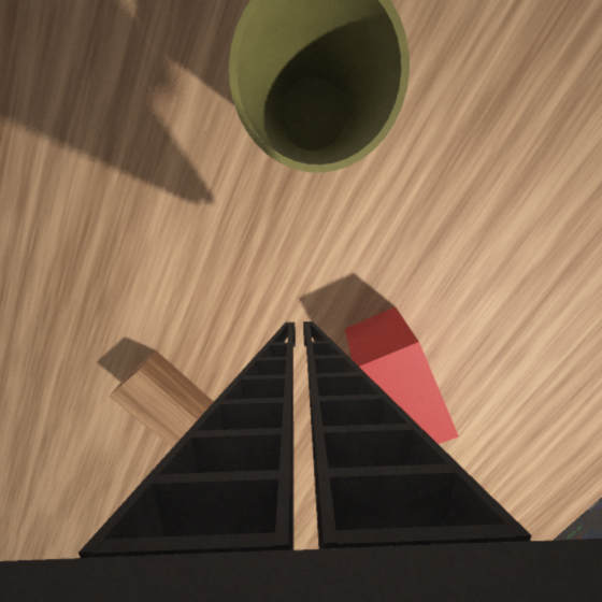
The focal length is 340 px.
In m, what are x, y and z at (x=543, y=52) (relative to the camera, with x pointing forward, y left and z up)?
(0.205, -0.146, 0.149)

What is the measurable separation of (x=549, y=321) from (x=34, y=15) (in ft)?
1.323

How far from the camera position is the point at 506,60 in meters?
0.207

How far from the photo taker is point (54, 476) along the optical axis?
0.332 metres

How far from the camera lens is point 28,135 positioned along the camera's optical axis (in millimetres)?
224

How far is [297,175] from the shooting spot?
0.759ft

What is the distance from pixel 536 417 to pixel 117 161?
392mm

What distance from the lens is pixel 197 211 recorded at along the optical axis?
24.0cm

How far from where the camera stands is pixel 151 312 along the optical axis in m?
0.268

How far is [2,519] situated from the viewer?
0.354 m

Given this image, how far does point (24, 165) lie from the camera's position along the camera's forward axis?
0.757 ft

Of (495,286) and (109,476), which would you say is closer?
(495,286)

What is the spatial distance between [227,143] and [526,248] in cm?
22.3

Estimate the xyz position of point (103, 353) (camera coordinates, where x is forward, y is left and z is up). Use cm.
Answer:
(28.2, 16.3, -4.3)

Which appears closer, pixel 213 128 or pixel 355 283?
pixel 213 128

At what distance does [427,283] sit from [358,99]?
0.448 ft

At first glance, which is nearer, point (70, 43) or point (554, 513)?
point (70, 43)
